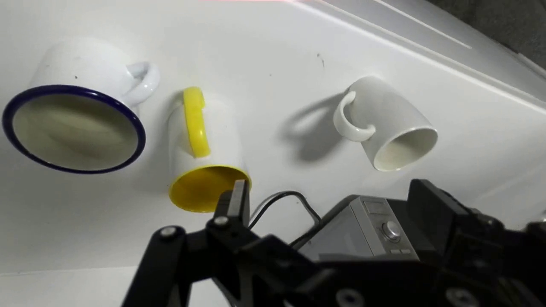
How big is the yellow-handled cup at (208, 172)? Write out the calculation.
Real size ≈ 12.0 cm
Edges: (208, 101), (209, 211)
Size in the image = √((209 − 208)² + (211 − 101)²) = 110 px
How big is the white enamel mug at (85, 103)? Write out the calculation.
Real size ≈ 11.2 cm
Edges: (55, 169), (112, 46)
Size in the image = √((112 − 55)² + (169 − 46)²) = 136 px
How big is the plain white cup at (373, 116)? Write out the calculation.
Real size ≈ 10.7 cm
Edges: (348, 92), (417, 159)
Size in the image = √((417 − 348)² + (159 − 92)²) = 96 px
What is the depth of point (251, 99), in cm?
33.6
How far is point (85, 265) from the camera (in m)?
0.54
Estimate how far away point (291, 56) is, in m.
0.31
